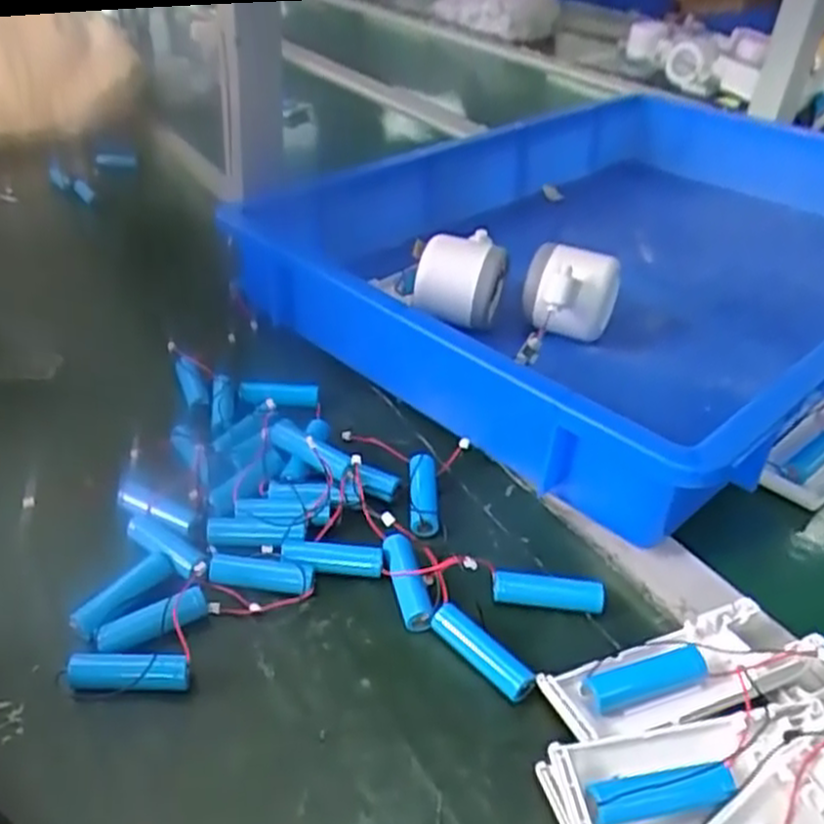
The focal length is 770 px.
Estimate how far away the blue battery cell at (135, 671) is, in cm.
32.3
